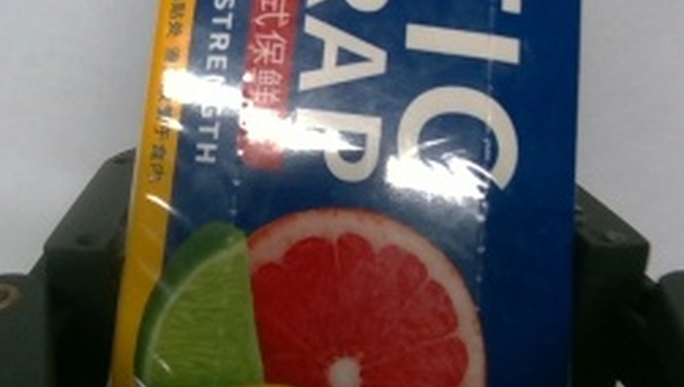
Find the depth of the spot at pixel (72, 241).

From the viewpoint of this photo, the spot at pixel (72, 241) is 0.070 m away.

Nearer to camera: the spot at pixel (88, 12), or the spot at pixel (173, 47)?

Of the spot at pixel (88, 12) and the spot at pixel (173, 47), nearest the camera position is the spot at pixel (173, 47).

Looking at this photo, what's the depth of the spot at pixel (284, 350)?

Along the camera's viewing axis, the spot at pixel (284, 350) is 0.070 m out.

